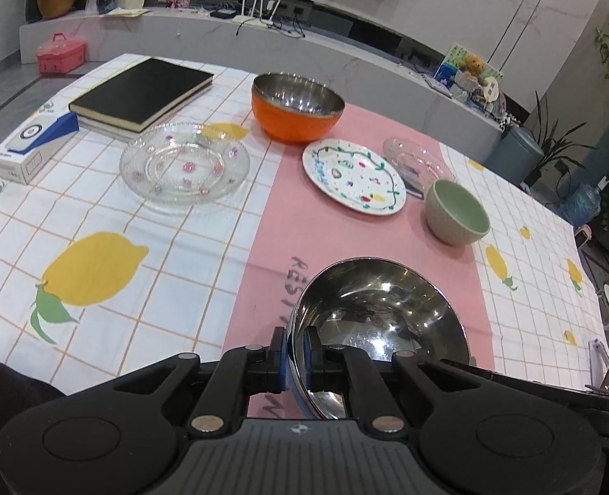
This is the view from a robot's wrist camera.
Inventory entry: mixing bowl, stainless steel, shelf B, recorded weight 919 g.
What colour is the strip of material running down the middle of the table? The strip down the middle of the table is pink.
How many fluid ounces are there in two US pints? 32 US fluid ounces.
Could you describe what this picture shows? A black gripper reaches over a table with a fruit-patterned cloth, where bowls, plates and a book are laid out, with a low marble-look ledge behind.
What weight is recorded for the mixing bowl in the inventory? The recorded weight is 919 g.
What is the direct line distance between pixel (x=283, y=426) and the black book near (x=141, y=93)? 456 millimeters
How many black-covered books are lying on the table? There is one black-covered book on the table.
